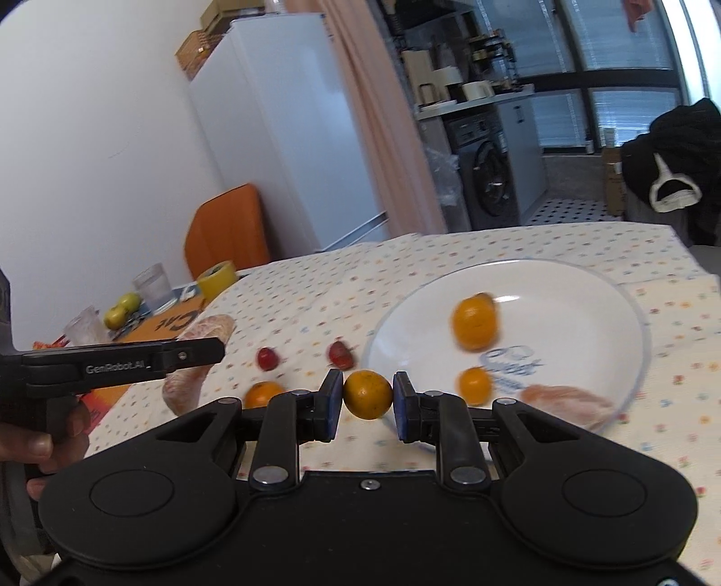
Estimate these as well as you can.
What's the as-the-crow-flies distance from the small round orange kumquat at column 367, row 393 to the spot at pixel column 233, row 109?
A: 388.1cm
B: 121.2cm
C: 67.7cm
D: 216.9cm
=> B
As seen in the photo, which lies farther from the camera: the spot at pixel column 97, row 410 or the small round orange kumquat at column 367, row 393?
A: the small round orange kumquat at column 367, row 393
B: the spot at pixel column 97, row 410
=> B
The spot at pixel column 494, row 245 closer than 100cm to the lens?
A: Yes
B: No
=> A
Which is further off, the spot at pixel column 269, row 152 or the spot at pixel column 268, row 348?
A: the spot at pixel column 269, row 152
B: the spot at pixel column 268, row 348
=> A
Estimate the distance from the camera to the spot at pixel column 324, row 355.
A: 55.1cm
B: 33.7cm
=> B
